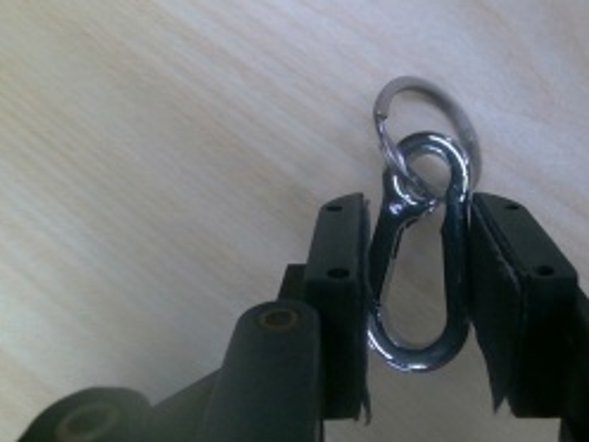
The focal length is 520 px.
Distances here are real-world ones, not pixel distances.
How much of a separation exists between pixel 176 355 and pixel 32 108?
0.071 meters

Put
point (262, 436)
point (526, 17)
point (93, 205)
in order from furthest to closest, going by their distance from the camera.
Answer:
point (93, 205) → point (526, 17) → point (262, 436)

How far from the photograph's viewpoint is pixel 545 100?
0.385 ft

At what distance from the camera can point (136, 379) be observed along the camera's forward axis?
0.460ft

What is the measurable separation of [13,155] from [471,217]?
0.369 feet

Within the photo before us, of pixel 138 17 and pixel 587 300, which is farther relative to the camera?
pixel 138 17

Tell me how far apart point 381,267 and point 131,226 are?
67 millimetres

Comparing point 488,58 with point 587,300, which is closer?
point 587,300

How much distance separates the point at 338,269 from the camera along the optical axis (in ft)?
0.259

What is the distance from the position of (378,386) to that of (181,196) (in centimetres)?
6.9

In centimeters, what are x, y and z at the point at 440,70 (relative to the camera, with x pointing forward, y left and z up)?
(12.0, -3.5, 3.7)

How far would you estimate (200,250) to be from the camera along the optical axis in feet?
0.439

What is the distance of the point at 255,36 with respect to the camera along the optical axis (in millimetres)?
126

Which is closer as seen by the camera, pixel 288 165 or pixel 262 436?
pixel 262 436

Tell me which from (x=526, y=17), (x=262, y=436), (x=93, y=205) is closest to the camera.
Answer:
(x=262, y=436)

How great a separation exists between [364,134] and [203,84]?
0.135ft

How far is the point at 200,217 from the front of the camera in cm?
13.3

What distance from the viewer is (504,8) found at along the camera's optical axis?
117 millimetres

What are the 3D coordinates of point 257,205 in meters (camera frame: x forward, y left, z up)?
(0.130, 0.009, 0.004)

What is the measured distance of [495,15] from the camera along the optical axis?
0.117 metres

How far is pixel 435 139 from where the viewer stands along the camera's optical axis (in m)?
0.115

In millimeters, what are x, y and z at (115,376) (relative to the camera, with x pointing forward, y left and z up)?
(141, 45, -40)

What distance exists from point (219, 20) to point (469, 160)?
6.9 cm
